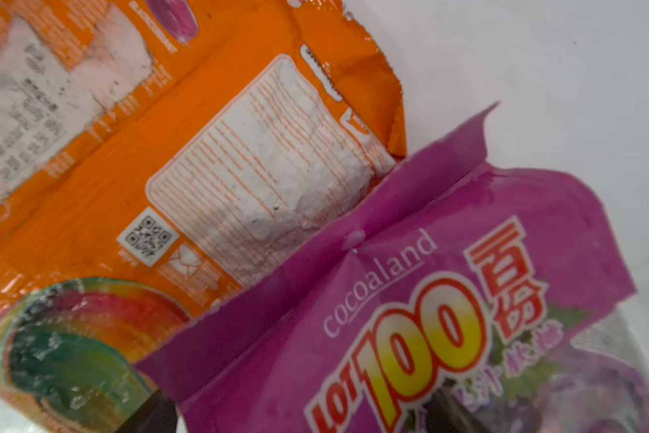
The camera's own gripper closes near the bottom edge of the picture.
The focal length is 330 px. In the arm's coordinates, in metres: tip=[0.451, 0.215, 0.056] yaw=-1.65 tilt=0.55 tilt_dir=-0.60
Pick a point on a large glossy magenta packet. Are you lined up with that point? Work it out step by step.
Large glossy magenta packet: pixel (466, 284)
Where the gripper would land: (302, 411)
Error right in the image ≈ 0.043 m
Error up in the image ≈ 0.035 m
Image right, in the arm's axes = (cos(yaw), sin(yaw)) = (cos(-1.65), sin(-1.65)) = (-0.079, -0.997)
Image up, in the arm's axes = (-sin(yaw), cos(yaw)) = (0.997, -0.079)
Move = error right · image right + error up · image up = 0.043 · (-0.079, -0.997) + 0.035 · (0.997, -0.079) = (0.031, -0.046) m
Goal = tip + move = (0.451, 0.215) + (0.031, -0.046) = (0.482, 0.169) m
Distance to move = √(0.031² + (-0.046)²) = 0.055 m
Lined up (within 0.02 m)? 0.055 ≥ 0.02, so no
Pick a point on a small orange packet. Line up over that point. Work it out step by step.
Small orange packet: pixel (114, 133)
Where the gripper would land: (302, 411)
Error right in the image ≈ -0.052 m
Error up in the image ≈ 0.074 m
Image right, in the arm's axes = (cos(yaw), sin(yaw)) = (cos(-1.65), sin(-1.65)) = (-0.079, -0.997)
Image up, in the arm's axes = (-sin(yaw), cos(yaw)) = (0.997, -0.079)
Move = error right · image right + error up · image up = -0.052 · (-0.079, -0.997) + 0.074 · (0.997, -0.079) = (0.078, 0.046) m
Goal = tip + move = (0.451, 0.215) + (0.078, 0.046) = (0.529, 0.261) m
Distance to move = √(0.078² + 0.046²) = 0.091 m
Lined up before moving (within 0.02 m)? 0.091 ≥ 0.02, so no
